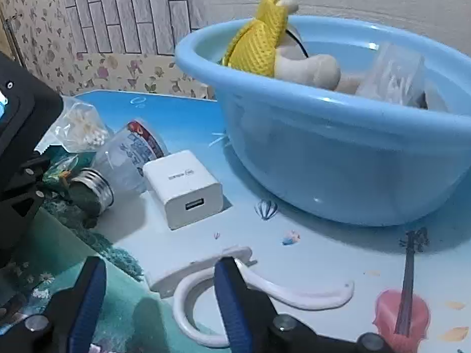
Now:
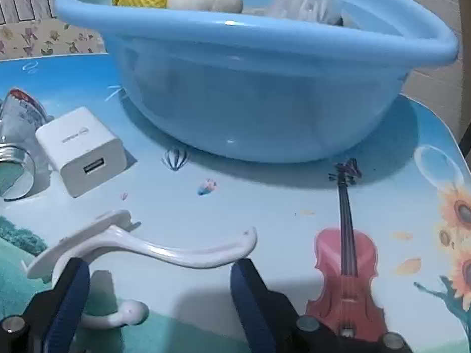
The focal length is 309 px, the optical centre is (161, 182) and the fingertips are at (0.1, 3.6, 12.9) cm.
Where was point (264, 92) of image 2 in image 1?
[351, 159]
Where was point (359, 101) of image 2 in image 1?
[434, 172]
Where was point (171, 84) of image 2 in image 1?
[272, 141]
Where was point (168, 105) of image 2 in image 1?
[267, 159]
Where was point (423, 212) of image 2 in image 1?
out of view
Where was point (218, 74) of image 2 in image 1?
[313, 138]
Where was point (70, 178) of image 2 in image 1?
[172, 212]
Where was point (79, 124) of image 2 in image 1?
[185, 165]
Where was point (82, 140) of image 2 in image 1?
[187, 180]
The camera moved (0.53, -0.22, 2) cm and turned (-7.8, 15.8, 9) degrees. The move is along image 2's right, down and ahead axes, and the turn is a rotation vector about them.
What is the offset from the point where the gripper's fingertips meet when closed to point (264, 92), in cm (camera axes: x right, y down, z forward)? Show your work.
Match in image 1: (351, 159)
Lens distortion: too large to triangulate
Depth by eye ≈ 11.3 cm
Right of the camera ≈ 4.1 cm
Down from the camera ≈ -3.5 cm
Offset = (right, down, depth) − fingertips = (4.1, -3.5, 11.3) − (0.1, 3.6, 12.9) = (4.0, -7.1, -1.6) cm
Would closing now pinch that exact spot? no
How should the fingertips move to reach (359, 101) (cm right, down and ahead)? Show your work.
Match in image 1: (434, 172)
Lens distortion: too large to triangulate
Depth by eye ≈ 11.3 cm
Right of the camera ≈ 8.8 cm
Down from the camera ≈ -3.6 cm
Offset = (right, down, depth) − fingertips = (8.8, -3.6, 11.3) − (0.1, 3.6, 12.9) = (8.7, -7.2, -1.6) cm
Would closing now pinch that exact spot? no
